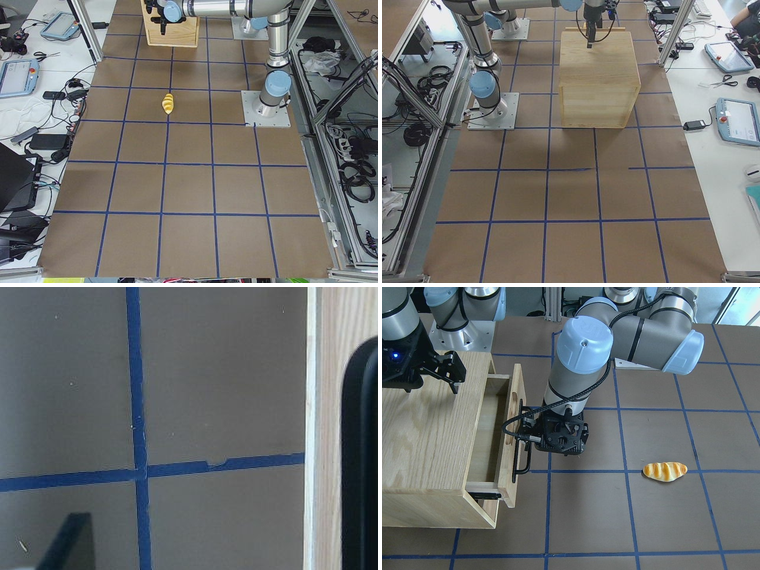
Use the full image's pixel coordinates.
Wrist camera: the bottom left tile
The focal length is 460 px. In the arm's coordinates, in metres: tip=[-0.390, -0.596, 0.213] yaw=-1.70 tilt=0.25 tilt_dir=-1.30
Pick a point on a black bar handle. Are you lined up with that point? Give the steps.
Black bar handle: pixel (360, 505)
Where the gripper would land: (158, 435)
Offset right in the image ≈ 0.029 m
Offset up in the image ≈ 0.015 m (as if seen from straight overhead; perspective puts the point's pixel below the landing spot)
Image right, in the arm's axes = (cos(yaw), sin(yaw)) = (cos(-1.70), sin(-1.70)) = (-0.129, -0.992)
Image up, in the arm's axes = (-sin(yaw), cos(yaw)) = (0.992, -0.129)
Move = offset right × image right + offset up × image up = 0.029 × (-0.129, -0.992) + 0.015 × (0.992, -0.129) = (0.011, -0.031) m
Goal = tip + move = (-0.390, -0.596) + (0.011, -0.031) = (-0.379, -0.627) m
Length of the move = √(0.011² + (-0.031)²) = 0.033 m
Lined up (within 0.02 m)? 0.033 ≥ 0.02, so no
